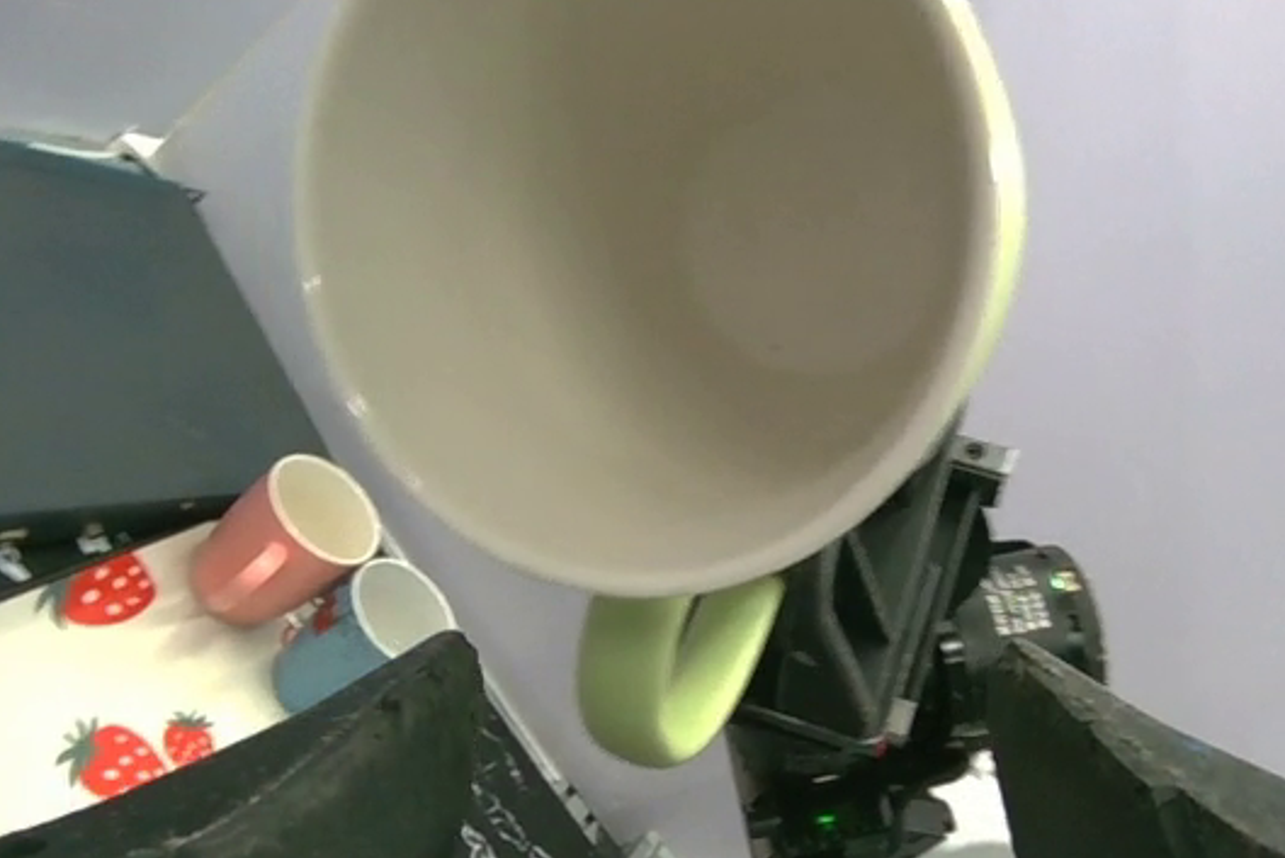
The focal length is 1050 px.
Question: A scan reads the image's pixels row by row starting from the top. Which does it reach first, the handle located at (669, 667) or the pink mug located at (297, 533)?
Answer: the pink mug

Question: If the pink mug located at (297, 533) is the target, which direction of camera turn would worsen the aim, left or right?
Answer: right

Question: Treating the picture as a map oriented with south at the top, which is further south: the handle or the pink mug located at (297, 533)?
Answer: the pink mug

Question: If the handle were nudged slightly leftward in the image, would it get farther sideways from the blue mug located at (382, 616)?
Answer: no

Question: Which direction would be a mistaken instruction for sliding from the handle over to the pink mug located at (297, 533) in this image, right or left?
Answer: right

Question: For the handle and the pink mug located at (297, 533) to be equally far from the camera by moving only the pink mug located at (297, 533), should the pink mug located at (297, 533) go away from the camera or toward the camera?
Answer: toward the camera

